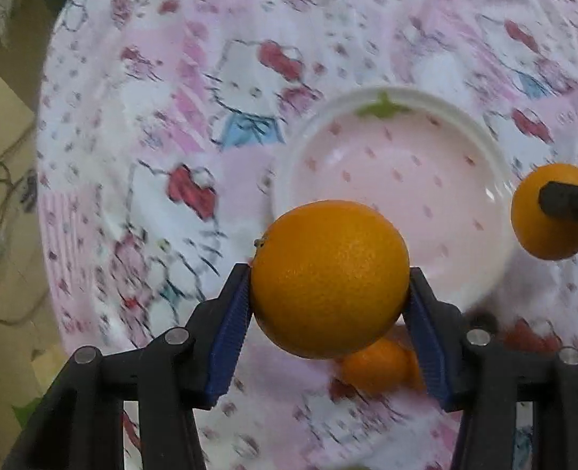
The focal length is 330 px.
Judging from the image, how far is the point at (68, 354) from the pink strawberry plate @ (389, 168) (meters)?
0.356 m.
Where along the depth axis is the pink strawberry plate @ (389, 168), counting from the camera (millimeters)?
264 mm.
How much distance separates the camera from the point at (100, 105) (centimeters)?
27.1 cm.
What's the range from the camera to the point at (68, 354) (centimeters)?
25.8 cm.
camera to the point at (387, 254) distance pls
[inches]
4.1 in.
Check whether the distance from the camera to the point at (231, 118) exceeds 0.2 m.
Yes.
